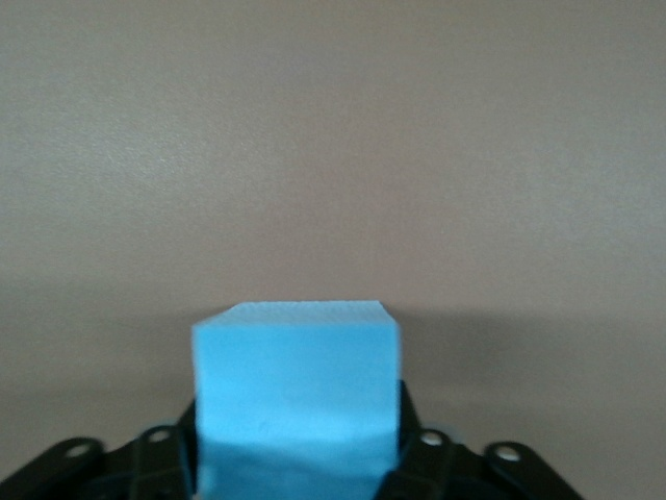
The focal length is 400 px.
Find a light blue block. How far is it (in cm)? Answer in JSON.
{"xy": [299, 396], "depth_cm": 11.9}
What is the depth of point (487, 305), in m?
0.177
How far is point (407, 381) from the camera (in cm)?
17.5
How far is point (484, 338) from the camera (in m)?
0.177
